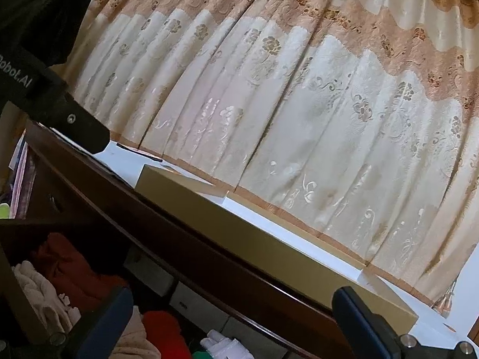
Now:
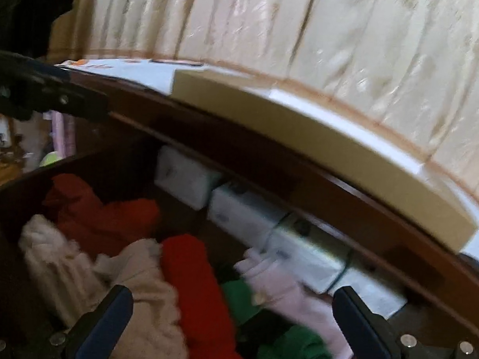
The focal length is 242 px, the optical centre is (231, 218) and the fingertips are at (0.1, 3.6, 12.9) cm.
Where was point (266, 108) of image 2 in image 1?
[219, 215]
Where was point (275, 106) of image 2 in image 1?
[227, 214]
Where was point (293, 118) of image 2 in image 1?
[242, 227]
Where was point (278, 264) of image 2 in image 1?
[237, 345]
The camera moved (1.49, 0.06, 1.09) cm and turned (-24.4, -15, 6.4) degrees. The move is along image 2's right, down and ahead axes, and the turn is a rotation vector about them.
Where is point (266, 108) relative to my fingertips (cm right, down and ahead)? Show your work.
Match in image 1: (219, 215)
Lens distortion: too large to triangulate
Depth ~ 16.2 cm
Right of the camera ~ 2.5 cm
Down from the camera ~ -8.0 cm
From the fingertips = (right, down, depth) - fingertips = (2.5, -8.0, 16.2) - (0.1, 3.6, 12.9) = (2.4, -11.6, 3.3) cm
Is that point where the fingertips would close? no
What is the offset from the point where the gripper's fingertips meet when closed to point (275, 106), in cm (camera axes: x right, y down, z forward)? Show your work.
Match in image 1: (227, 214)
Lens distortion: too large to triangulate
Depth ~ 15.7 cm
Right of the camera ~ 3.1 cm
Down from the camera ~ -8.0 cm
From the fingertips = (right, down, depth) - fingertips = (3.1, -8.0, 15.7) - (0.1, 3.6, 12.9) = (3.0, -11.6, 2.8) cm
Is that point where the fingertips would close? no
